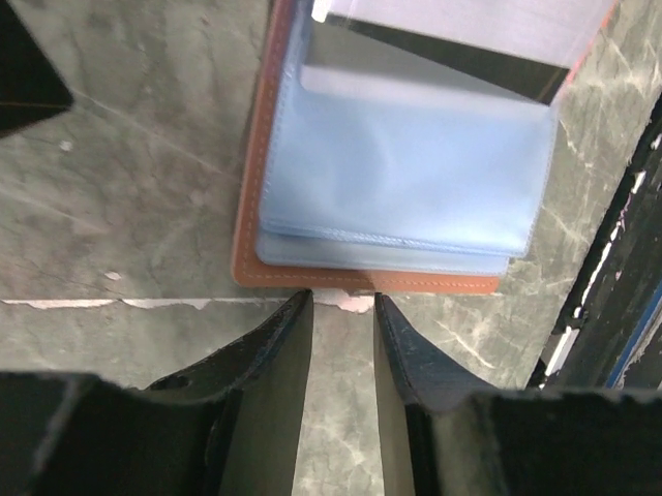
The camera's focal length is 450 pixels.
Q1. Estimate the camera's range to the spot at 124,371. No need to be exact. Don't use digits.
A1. fourteen centimetres

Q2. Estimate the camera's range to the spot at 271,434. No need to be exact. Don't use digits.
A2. eight centimetres

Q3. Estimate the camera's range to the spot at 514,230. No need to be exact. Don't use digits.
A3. fifteen centimetres

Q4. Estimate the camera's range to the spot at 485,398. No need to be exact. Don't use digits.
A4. three centimetres

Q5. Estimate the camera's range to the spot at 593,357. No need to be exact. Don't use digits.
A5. twenty-four centimetres

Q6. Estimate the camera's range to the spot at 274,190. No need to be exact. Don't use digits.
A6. twelve centimetres

